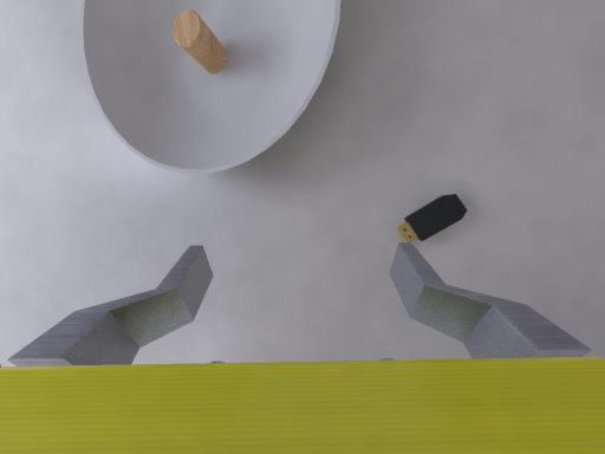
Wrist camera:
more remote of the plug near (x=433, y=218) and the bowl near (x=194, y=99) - the bowl
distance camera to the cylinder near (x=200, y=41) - 14.8 centimeters
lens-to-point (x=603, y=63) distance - 13.1 centimeters
